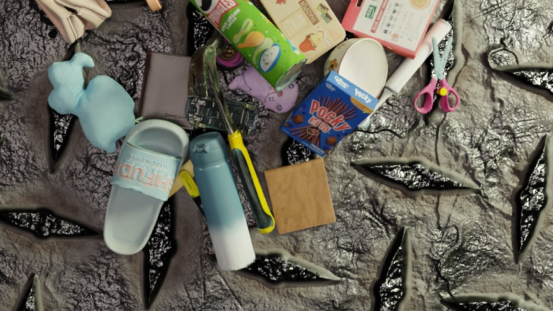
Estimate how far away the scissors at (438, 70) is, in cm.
95.1
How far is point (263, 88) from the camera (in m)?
0.934
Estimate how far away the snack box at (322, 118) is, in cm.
90.9
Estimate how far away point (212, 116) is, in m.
0.940
